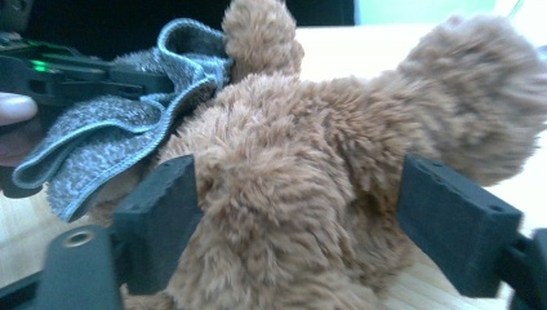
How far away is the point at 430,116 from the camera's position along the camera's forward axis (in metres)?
0.12

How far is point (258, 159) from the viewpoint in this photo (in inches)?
4.90

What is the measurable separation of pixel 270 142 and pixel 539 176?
0.19 metres

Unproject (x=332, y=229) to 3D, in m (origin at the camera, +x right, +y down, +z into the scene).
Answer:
(0.024, 0.030, 0.111)

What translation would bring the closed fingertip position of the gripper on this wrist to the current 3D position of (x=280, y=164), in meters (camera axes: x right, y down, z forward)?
(-0.006, -0.002, 0.009)

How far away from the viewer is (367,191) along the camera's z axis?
0.398 ft

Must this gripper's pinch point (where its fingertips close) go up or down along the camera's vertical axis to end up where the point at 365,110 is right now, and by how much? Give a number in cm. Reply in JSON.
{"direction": "up", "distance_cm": 2.5}

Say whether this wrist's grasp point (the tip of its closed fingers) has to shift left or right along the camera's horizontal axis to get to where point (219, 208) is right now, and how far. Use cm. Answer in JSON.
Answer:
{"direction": "left", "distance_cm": 2.8}

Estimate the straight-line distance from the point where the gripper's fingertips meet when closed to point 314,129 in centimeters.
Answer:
2.8

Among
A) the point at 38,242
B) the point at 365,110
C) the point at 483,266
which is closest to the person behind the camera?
the point at 483,266

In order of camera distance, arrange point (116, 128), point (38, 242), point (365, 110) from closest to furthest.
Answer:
point (365, 110), point (116, 128), point (38, 242)

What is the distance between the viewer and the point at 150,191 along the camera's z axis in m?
0.07

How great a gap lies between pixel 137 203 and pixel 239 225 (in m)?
0.05

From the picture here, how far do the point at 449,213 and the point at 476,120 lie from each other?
0.251 feet

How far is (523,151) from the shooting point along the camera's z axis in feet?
0.41

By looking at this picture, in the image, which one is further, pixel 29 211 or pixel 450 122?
pixel 29 211

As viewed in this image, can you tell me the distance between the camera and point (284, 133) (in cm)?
13.1

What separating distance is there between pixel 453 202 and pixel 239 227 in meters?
0.07

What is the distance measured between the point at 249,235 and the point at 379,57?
35.7 cm

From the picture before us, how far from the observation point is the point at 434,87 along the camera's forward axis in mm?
129

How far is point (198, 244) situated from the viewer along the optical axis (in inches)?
3.87

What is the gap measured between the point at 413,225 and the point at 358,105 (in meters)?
0.06

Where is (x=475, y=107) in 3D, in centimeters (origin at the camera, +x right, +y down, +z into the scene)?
(9.0, -2.1, 12.4)

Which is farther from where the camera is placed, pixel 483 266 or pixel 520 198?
pixel 520 198

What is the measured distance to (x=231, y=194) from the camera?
0.11 m

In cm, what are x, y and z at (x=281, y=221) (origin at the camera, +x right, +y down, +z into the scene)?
(0.4, 2.7, 11.2)

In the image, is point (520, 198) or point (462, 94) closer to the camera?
point (462, 94)
